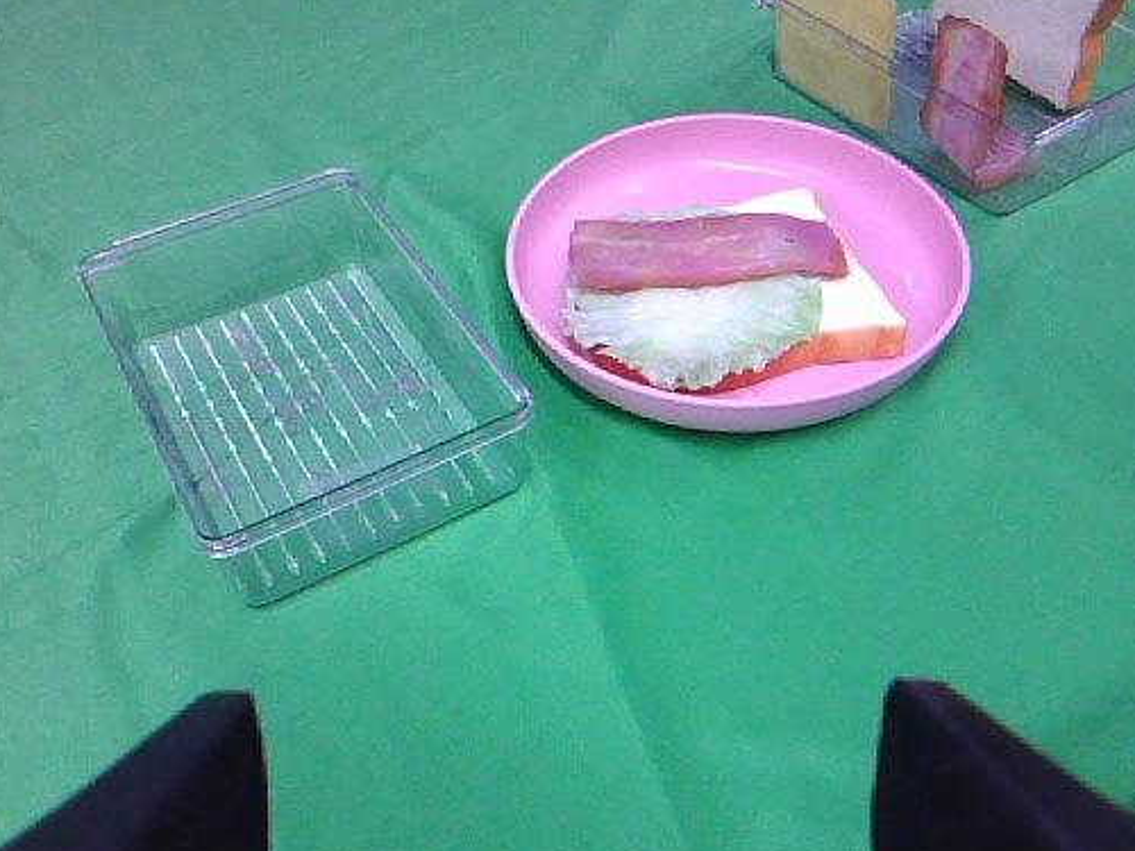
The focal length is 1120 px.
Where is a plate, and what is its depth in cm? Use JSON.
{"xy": [729, 157], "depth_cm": 58.2}
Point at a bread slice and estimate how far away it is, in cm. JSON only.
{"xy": [1052, 21], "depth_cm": 60.6}
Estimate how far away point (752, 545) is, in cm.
44.1
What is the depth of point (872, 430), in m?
0.48
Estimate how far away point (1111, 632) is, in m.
0.41
